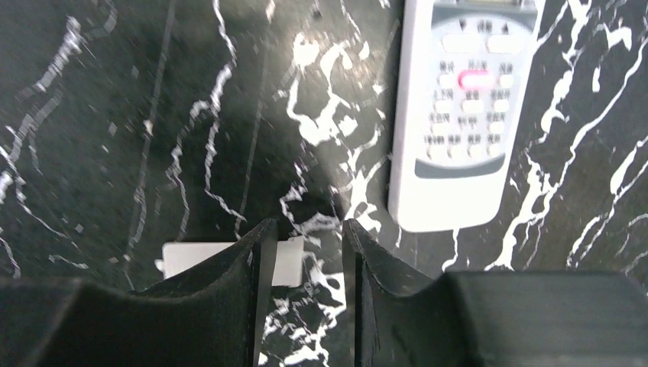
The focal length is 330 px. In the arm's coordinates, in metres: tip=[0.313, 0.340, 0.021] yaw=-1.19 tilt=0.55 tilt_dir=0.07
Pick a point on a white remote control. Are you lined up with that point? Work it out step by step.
White remote control: at (468, 37)
Spot straight below the gripper: (305, 219)
Offset right in the image ≈ 0.061 m
Offset up in the image ≈ 0.078 m
Image right, in the arm's axes = (cos(yaw), sin(yaw)) = (cos(-1.19), sin(-1.19)) = (0.372, -0.928)
Image up, in the arm's axes = (-sin(yaw), cos(yaw)) = (0.928, 0.372)
Move = offset right * image right + offset up * image up = 0.061 * (0.372, -0.928) + 0.078 * (0.928, 0.372) = (0.095, -0.028) m
New position = tip + move = (0.313, 0.340) + (0.095, -0.028) = (0.408, 0.312) m
Distance to move = sqrt(0.095^2 + (-0.028)^2) = 0.099 m
Lined up (within 0.02 m)? 0.099 >= 0.02, so no
